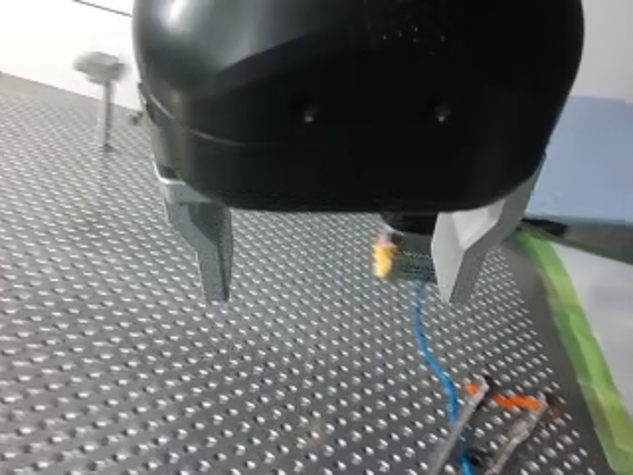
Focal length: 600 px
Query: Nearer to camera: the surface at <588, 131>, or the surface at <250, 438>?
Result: The surface at <250, 438> is closer to the camera.
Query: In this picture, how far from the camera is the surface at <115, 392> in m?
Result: Roughly 0.405 m from the viewpoint.
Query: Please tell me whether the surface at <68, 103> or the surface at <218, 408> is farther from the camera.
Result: The surface at <68, 103> lies farther out.
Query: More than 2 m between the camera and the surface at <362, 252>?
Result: No
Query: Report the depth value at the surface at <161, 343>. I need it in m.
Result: Somewhere near 0.461 m.
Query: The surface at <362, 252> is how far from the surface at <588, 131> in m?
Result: Just about 0.631 m.
